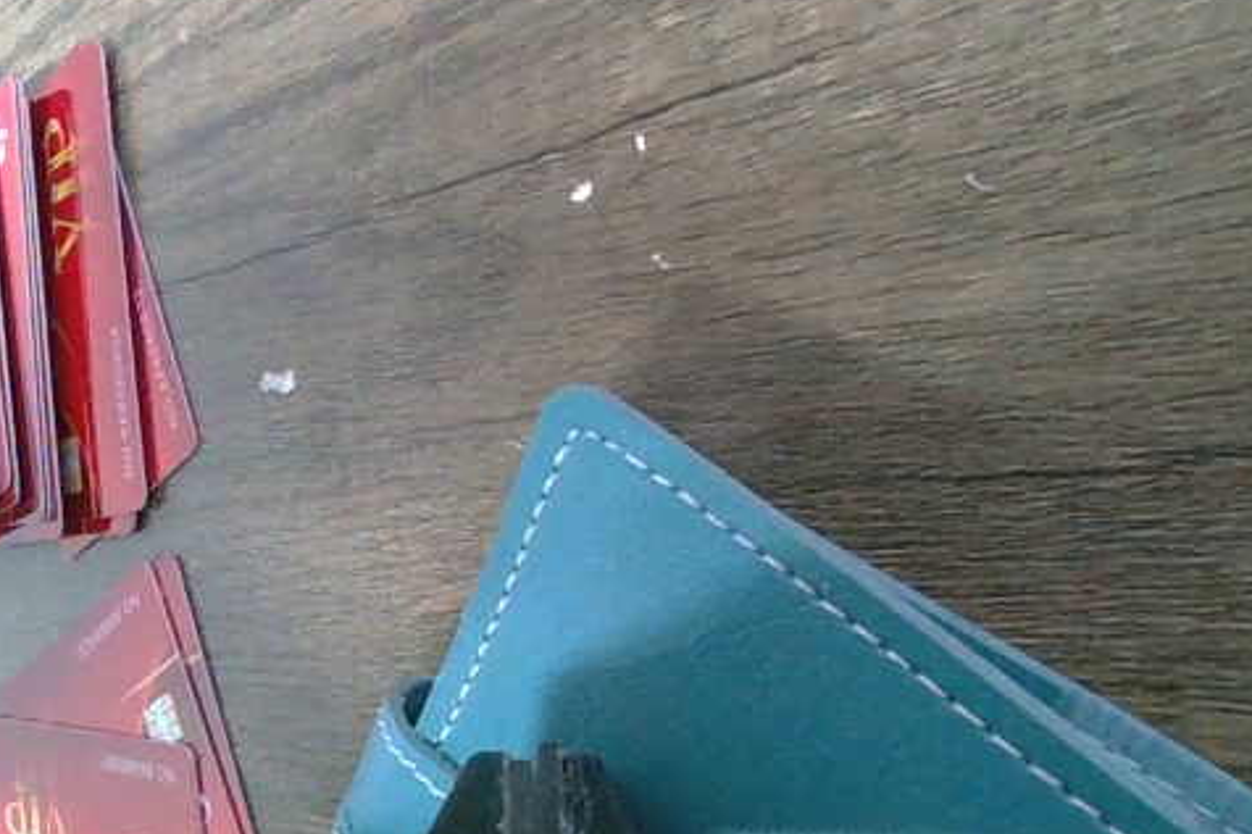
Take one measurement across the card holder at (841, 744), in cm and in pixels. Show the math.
Real span ≈ 8.1 cm
Edges: (391, 697), (1244, 787)
Span in pixels = √((1244 - 391)² + (787 - 697)²) = 858 px
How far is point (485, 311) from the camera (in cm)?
12.8
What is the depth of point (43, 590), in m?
0.21
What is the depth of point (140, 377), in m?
0.18
